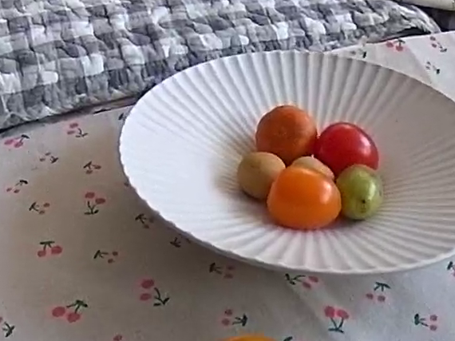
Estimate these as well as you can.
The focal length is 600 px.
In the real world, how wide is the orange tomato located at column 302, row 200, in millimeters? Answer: I'd say 38 mm.
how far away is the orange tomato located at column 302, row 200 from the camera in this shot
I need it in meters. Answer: Somewhere near 0.300 m.
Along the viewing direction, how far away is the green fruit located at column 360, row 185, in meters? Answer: I'd estimate 0.311 m.
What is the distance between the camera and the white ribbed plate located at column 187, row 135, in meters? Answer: It's about 0.349 m away.
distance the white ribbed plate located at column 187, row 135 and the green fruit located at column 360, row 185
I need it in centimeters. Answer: 10.8 cm or so.
